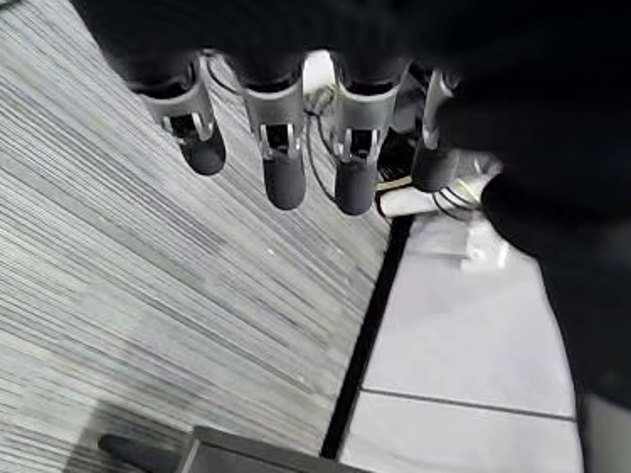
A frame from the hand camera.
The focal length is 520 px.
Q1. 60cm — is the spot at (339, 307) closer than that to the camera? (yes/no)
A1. No

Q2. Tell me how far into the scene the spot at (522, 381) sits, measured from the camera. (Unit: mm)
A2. Around 817mm

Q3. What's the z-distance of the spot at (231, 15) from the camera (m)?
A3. Around 0.083m

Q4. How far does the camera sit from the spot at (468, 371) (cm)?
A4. Around 87.4cm

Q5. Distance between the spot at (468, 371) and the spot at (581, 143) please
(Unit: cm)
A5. Around 87.9cm

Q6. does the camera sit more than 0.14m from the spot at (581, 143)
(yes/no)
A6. No

